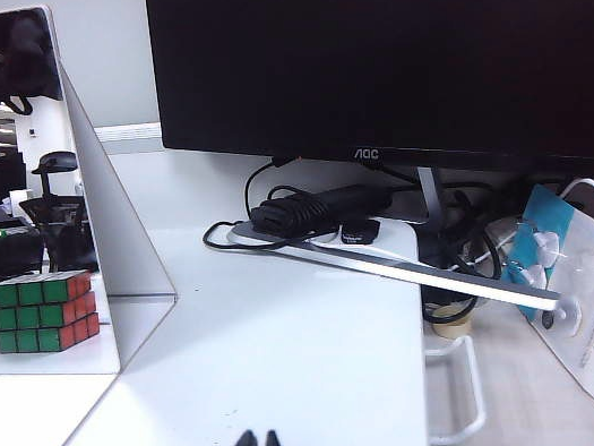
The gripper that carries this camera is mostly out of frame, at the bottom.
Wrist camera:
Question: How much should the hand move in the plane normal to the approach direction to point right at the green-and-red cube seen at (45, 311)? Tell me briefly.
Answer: Move the gripper 17.0 cm left and 14.0 cm down.

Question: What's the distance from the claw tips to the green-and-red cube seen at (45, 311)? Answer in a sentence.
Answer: From the fingertips, the distance to the green-and-red cube seen at (45, 311) comes to 29.8 cm.

